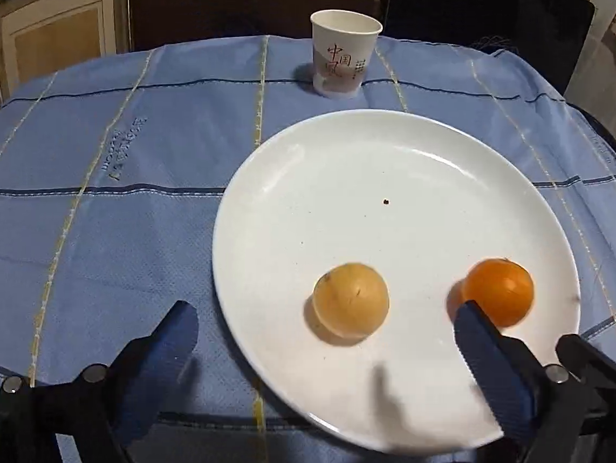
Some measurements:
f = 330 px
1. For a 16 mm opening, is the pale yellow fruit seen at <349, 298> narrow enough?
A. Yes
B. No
B
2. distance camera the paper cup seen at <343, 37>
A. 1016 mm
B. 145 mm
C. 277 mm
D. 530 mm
C
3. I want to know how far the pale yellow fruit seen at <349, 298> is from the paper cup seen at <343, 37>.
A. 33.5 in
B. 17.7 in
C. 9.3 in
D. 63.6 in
C
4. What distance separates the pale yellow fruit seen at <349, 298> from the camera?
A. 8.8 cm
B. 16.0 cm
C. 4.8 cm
B
